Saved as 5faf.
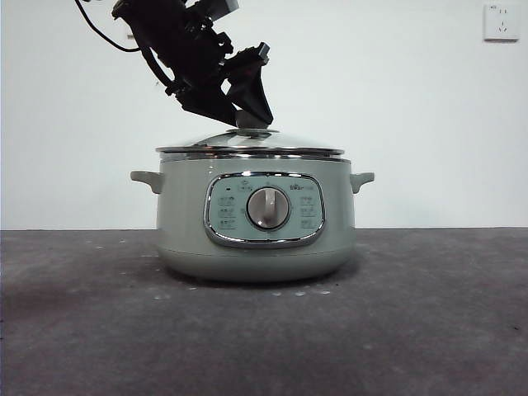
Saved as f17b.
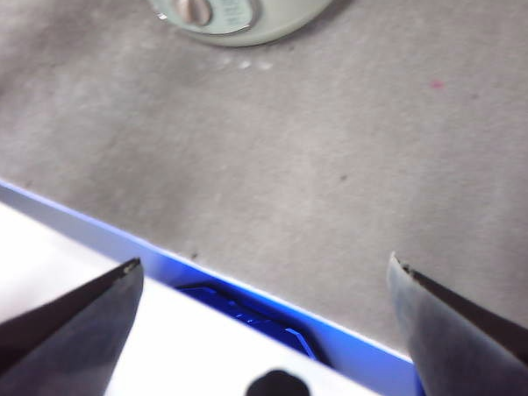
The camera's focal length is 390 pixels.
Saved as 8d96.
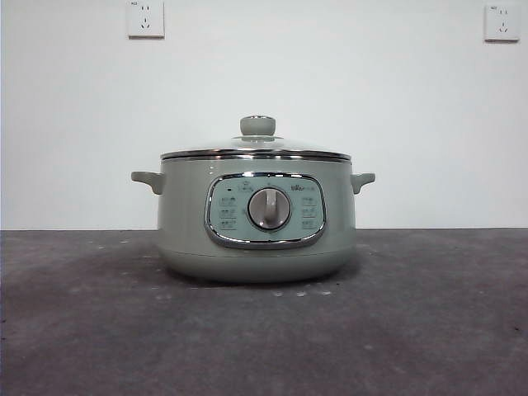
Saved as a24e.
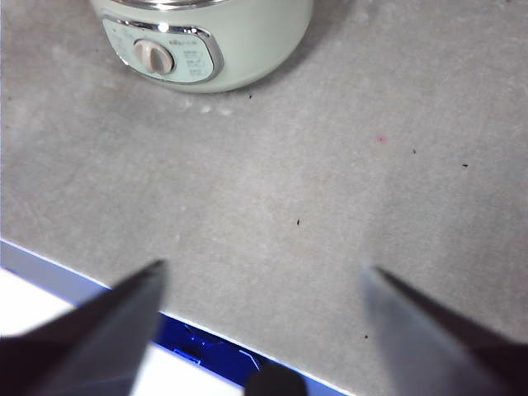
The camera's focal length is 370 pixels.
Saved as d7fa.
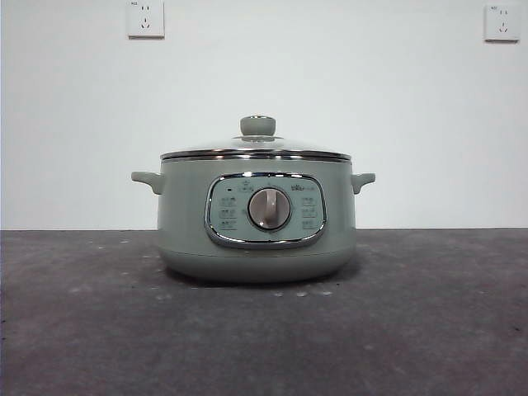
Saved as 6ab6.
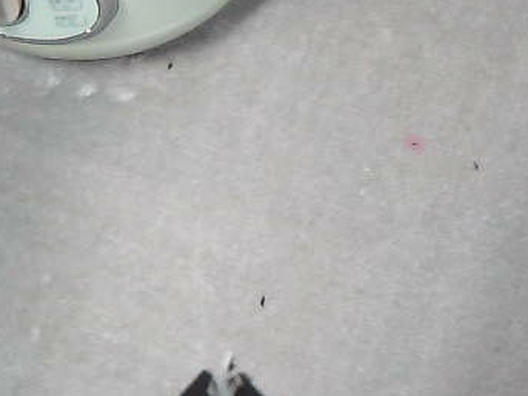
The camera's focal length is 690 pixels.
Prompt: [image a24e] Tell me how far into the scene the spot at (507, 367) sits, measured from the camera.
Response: The distance from the camera to the spot at (507, 367) is 6.6 cm.

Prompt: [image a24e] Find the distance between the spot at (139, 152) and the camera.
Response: The spot at (139, 152) appears at a camera distance of 42.3 cm.

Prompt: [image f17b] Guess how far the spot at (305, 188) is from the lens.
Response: The spot at (305, 188) has a depth from the camera of 38.5 cm.

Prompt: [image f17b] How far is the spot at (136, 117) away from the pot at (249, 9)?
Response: The distance of the spot at (136, 117) from the pot at (249, 9) is about 17.6 cm.

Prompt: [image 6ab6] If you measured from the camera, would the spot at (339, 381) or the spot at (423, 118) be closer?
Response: When the spot at (339, 381) and the spot at (423, 118) are compared by distance to the camera, the closer is the spot at (339, 381).

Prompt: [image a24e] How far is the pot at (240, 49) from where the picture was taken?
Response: The distance from the camera to the pot at (240, 49) is 37.0 cm.

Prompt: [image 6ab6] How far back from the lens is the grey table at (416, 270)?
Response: The grey table at (416, 270) appears at a camera distance of 38.7 cm.

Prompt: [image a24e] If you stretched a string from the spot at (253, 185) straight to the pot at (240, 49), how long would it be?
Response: The distance separating the spot at (253, 185) and the pot at (240, 49) is roughly 13.8 cm.

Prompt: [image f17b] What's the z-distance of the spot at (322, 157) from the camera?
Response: The spot at (322, 157) has a depth from the camera of 39.2 cm.

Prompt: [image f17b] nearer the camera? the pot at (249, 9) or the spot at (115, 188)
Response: Comparing the pot at (249, 9) with the spot at (115, 188), the nearer to the camera is the pot at (249, 9).

